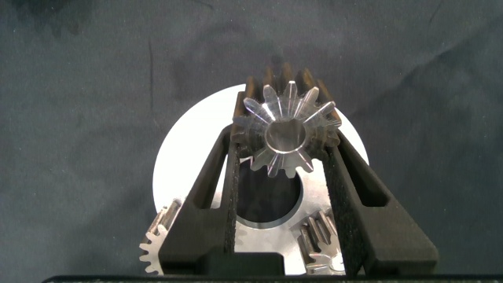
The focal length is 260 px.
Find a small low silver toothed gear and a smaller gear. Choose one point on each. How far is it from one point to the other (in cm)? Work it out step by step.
Small low silver toothed gear: pixel (291, 126), depth ≈ 10.0 cm
Smaller gear: pixel (318, 240), depth ≈ 14.9 cm
Difference in the image plane ≈ 6.8 cm
Depth difference = 14.9 - 10.0 = 4.9 cm
Straight-line distance = √(difference in the image plane² + depth difference²) = √(6.8² + 4.9²) = 8.4 cm
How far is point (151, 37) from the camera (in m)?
0.145
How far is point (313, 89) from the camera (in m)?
0.099
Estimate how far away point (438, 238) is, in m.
0.184
